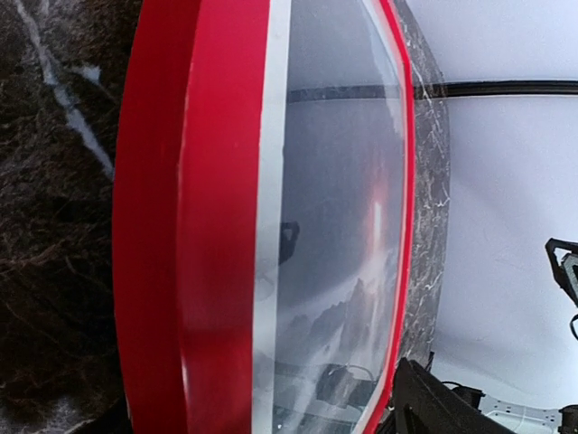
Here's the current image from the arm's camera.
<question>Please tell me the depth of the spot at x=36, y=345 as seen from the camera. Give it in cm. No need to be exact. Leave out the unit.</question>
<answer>8</answer>
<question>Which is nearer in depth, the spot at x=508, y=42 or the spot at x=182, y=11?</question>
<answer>spot at x=182, y=11</answer>
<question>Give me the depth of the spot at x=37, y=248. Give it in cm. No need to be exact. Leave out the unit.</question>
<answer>8</answer>
